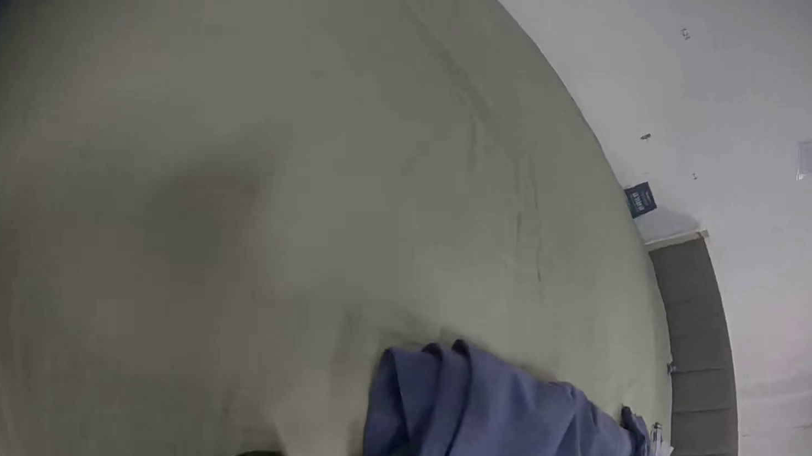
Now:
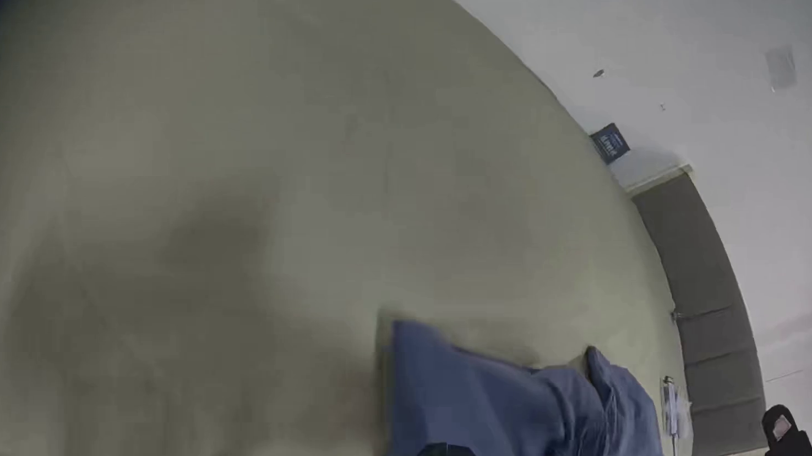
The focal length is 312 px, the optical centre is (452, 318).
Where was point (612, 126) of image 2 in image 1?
[645, 185]
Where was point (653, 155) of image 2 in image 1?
[675, 216]
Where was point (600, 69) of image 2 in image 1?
[647, 133]
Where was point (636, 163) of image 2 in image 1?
[659, 221]
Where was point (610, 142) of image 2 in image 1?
[640, 198]
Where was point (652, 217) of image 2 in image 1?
[664, 273]
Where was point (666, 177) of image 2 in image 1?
[684, 238]
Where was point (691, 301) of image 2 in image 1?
[685, 357]
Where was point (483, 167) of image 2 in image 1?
[578, 246]
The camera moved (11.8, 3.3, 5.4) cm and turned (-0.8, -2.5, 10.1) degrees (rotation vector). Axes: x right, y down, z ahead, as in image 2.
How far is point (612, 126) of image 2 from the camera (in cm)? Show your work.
Same point in image 1: (645, 185)
Lens distortion: too large to triangulate
Depth by eye ≈ 96.6 cm
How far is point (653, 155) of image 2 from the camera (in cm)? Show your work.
Same point in image 1: (675, 216)
Lens distortion: too large to triangulate
Depth by eye ≈ 105.4 cm
